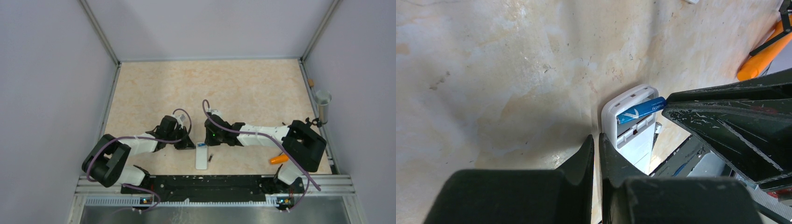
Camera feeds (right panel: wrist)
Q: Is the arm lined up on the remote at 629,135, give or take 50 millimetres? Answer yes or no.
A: yes
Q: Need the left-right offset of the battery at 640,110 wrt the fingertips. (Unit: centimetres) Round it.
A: right by 3 centimetres
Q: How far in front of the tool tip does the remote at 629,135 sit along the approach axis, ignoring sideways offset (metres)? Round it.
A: ~0.01 metres
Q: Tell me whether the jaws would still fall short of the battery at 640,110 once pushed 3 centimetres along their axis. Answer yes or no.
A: no
